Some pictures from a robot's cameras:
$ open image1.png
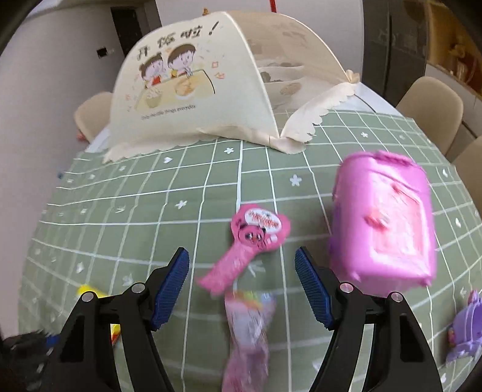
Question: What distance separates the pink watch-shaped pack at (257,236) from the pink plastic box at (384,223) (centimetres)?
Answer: 9.8 centimetres

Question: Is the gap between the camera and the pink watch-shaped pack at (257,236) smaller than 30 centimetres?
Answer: yes

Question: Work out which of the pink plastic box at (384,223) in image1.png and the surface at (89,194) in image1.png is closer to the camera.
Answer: the pink plastic box at (384,223) in image1.png

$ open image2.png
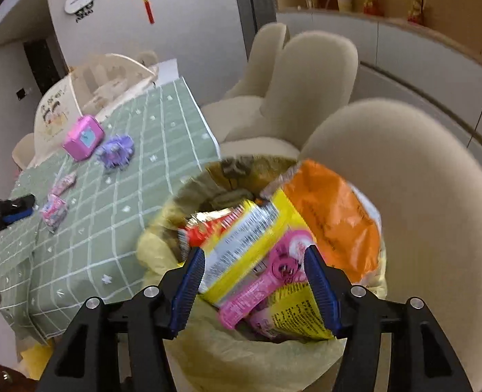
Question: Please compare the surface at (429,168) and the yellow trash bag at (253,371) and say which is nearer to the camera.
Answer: the yellow trash bag at (253,371)

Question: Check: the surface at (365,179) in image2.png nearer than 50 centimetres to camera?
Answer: yes

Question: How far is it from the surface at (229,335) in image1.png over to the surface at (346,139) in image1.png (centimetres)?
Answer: 29.5 centimetres

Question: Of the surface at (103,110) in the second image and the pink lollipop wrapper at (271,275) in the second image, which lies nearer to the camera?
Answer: the pink lollipop wrapper at (271,275) in the second image

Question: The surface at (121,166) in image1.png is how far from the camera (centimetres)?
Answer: 29.3 centimetres

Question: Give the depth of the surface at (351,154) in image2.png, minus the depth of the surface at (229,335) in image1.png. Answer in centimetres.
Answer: 9.1 centimetres

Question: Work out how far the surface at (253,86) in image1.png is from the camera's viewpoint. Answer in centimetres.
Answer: 23.1 centimetres

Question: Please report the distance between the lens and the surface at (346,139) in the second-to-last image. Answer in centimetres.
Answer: 24.9 centimetres

